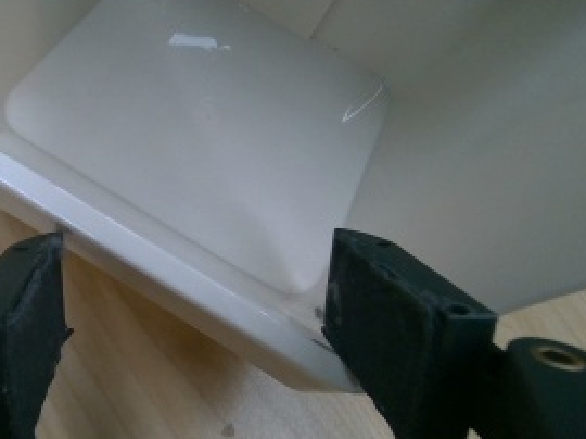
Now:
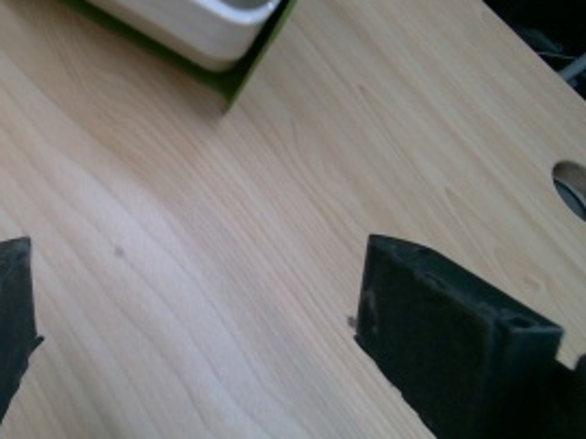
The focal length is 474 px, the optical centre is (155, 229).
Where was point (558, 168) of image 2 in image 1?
out of view
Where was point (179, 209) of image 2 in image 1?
hidden
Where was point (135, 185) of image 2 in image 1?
hidden
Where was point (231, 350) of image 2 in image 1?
out of view
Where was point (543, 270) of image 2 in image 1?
out of view
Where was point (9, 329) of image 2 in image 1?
on the gripper
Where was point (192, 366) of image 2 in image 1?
out of view
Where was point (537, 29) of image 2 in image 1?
out of view
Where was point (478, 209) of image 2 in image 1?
out of view
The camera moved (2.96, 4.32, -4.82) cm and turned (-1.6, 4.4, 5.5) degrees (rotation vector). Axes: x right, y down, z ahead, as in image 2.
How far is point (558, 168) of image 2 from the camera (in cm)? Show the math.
In image 1: out of view, so can't triangulate
Estimated depth ≈ 29.4 cm
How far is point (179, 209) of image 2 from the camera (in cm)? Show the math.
In image 1: hidden, so can't triangulate
Estimated depth ≈ 20.5 cm
